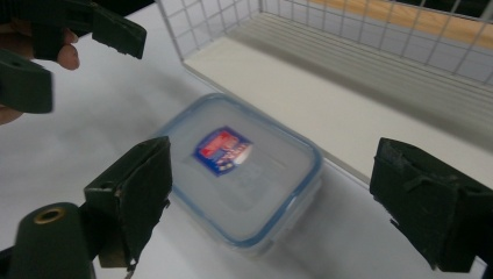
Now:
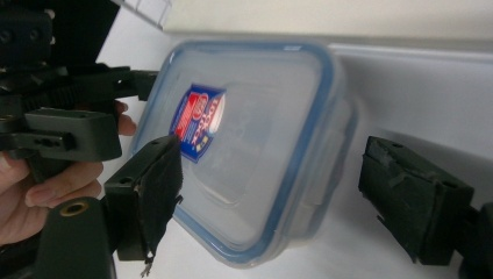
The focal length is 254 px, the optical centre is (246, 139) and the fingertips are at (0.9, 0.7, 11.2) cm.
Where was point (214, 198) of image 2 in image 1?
[224, 204]
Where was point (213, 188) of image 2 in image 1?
[226, 198]
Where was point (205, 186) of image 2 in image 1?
[220, 194]
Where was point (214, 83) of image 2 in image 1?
[245, 134]
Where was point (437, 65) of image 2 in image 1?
[355, 186]
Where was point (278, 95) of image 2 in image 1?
[288, 163]
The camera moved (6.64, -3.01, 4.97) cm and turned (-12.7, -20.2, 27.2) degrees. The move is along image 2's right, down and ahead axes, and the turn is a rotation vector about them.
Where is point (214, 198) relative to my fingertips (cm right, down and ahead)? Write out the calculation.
Same point in image 1: (224, 204)
Lens distortion: small
Corrected for the turn = (224, 204) rotated by (12.7, 20.2, -27.2) degrees = (331, 131)
Disparity in x = 331 - 214 = 117 px
Pixels from centre = 331 - 246 = 85 px
Depth = (focal length × move right - pixels from centre × move ahead) / disparity = (254 × 6.64 - 85 × 4.97) / 117 = (1686.56 - 422.45) / 117 = 1264.11 / 117 = 10.8 cm
Right of the camera = (x - centre x) × depth / focal length = (214 - 246) × 10.8 / 254 = -1.4 cm
Down from the camera = (y - centre y) × depth / focal length = (198 - 139) × 10.8 / 254 = 2.5 cm
Offset = (right, down, depth) - fingertips = (-1.4, 2.5, 10.8) - (0.9, 0.7, 11.2) = (-2.3, 1.8, -0.4) cm
Between the fingers? maybe
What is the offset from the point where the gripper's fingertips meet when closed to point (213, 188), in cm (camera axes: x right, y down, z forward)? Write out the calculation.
Same point in image 1: (226, 198)
Lens distortion: small
Corrected for the turn = (226, 198) rotated by (12.7, 20.2, -27.2) degrees = (331, 125)
Disparity in x = 331 - 213 = 118 px
Pixels from centre = 331 - 246 = 85 px
Depth = (focal length × move right - pixels from centre × move ahead) / disparity = (254 × 6.64 - 85 × 4.97) / 118 = (1686.56 - 422.45) / 118 = 1264.11 / 118 = 10.7 cm
Right of the camera = (x - centre x) × depth / focal length = (213 - 246) × 10.7 / 254 = -1.4 cm
Down from the camera = (y - centre y) × depth / focal length = (188 - 139) × 10.7 / 254 = 2.1 cm
Offset = (right, down, depth) - fingertips = (-1.4, 2.1, 10.7) - (0.9, 0.7, 11.2) = (-2.3, 1.4, -0.5) cm
Between the fingers? maybe
